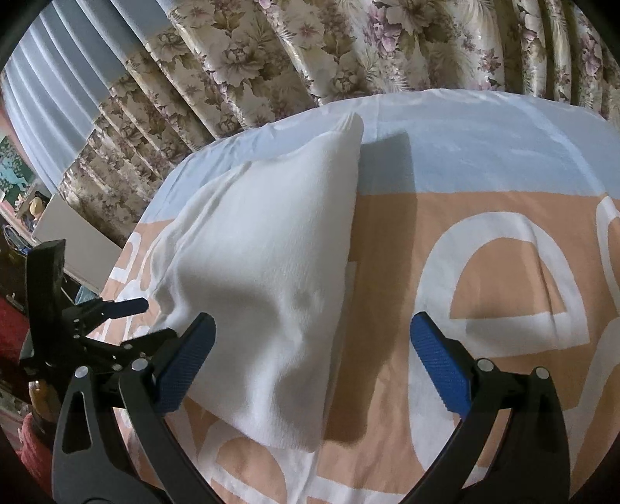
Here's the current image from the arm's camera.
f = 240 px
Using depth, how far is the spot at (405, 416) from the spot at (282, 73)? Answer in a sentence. The distance separating the spot at (405, 416) and the spot at (282, 73) is roughly 75.3 centimeters.
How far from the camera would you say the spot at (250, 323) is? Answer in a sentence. The image puts the spot at (250, 323) at a depth of 14.6 centimeters.
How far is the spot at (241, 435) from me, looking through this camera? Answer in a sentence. The estimated depth of the spot at (241, 435) from the camera is 13.6 centimeters.
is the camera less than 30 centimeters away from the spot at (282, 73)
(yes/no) no
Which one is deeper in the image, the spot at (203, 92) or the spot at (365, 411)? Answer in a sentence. Seen from the camera, of the spot at (365, 411) and the spot at (203, 92) the further one is the spot at (203, 92).
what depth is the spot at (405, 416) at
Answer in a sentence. The spot at (405, 416) lies at roughly 10.9 centimeters from the camera.
